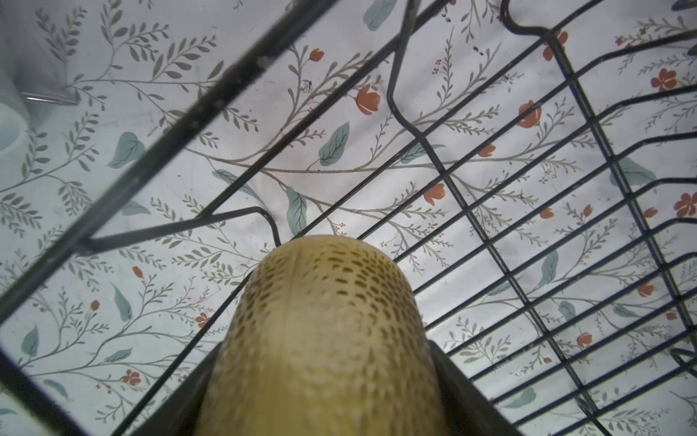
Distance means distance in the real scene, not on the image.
[request] how far is it point (x=218, y=368) to point (x=265, y=235)
Tell me briefly.
[reply] Approximately 11.6 centimetres.
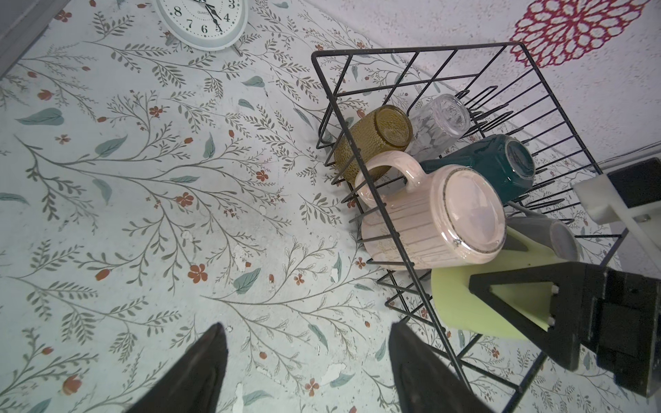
[request] how far is it the amber tumbler at (x=375, y=142) to point (x=308, y=161)
Tell me briefly.
[reply] Approximately 10.6 centimetres.
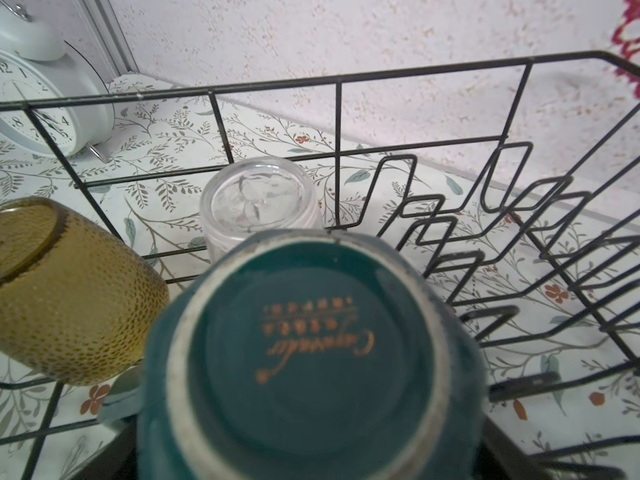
[request] how far is it point (x=592, y=321) to the amber tumbler at (x=51, y=291)
Tell me briefly.
[reply] Approximately 32.9 centimetres.
